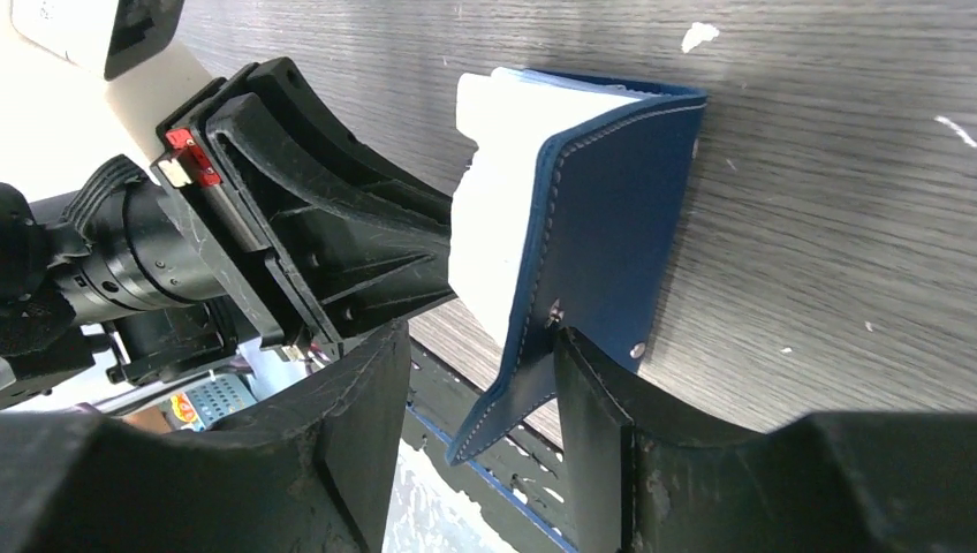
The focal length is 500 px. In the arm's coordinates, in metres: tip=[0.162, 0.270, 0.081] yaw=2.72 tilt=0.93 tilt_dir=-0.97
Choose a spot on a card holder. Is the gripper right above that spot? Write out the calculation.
Card holder: pixel (612, 166)
Going straight down, the gripper lands at: (616, 273)
Error right in the image ≈ 0.025 m
Error up in the image ≈ 0.052 m
Image right, in the arm's axes = (cos(yaw), sin(yaw)) = (cos(2.72), sin(2.72)) = (-0.912, 0.409)
Image up, in the arm's axes = (-sin(yaw), cos(yaw)) = (-0.409, -0.912)
Move = error right × image right + error up × image up = 0.025 × (-0.912, 0.409) + 0.052 × (-0.409, -0.912) = (-0.044, -0.037) m
Goal = tip + move = (0.162, 0.270) + (-0.044, -0.037) = (0.118, 0.233) m
Distance to move = √((-0.044)² + (-0.037)²) = 0.057 m
Lined up (within 0.02 m)? 0.057 ≥ 0.02, so no
